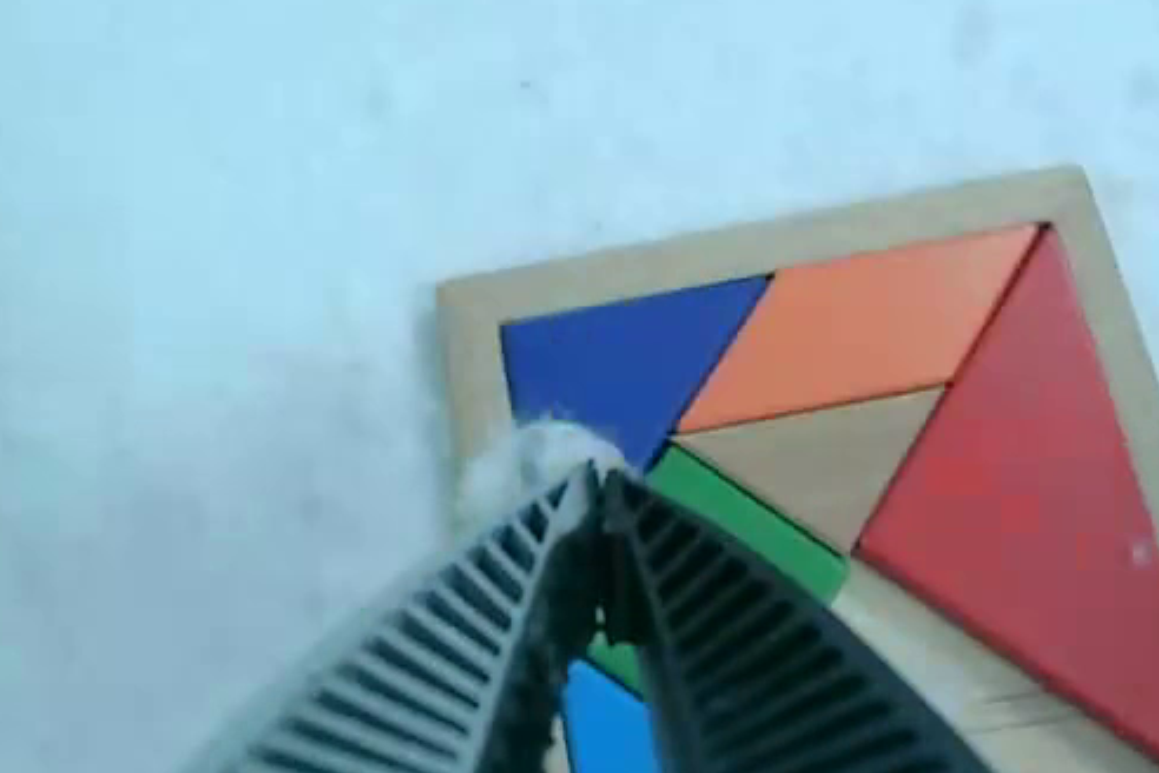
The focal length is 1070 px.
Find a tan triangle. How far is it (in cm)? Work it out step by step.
Pixel: (816, 451)
Opposite edges: (809, 414), (832, 548)
Apparent span = sqrt((832 - 809)^2 + (548 - 414)^2) = 136 px
Real span ≈ 2.0 cm
Distance = focal length * real span / apparent span = 1070 * 2.0 / 136 = 15.7 cm
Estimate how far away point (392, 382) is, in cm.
17.2
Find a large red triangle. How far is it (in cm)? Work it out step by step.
Pixel: (1037, 493)
Opposite edges: (914, 590), (1147, 514)
Apparent span = sqrt((1147 - 914)^2 + (590 - 514)^2) = 245 px
Real span ≈ 3.8 cm
Distance = focal length * real span / apparent span = 1070 * 3.8 / 245 = 16.6 cm
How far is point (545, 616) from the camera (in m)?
0.107
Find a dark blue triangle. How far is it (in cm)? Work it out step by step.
Pixel: (613, 364)
Opposite edges: (631, 301), (659, 454)
Apparent span = sqrt((659 - 631)^2 + (454 - 301)^2) = 156 px
Real span ≈ 2.4 cm
Distance = focal length * real span / apparent span = 1070 * 2.4 / 156 = 16.5 cm
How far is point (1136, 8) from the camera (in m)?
0.190
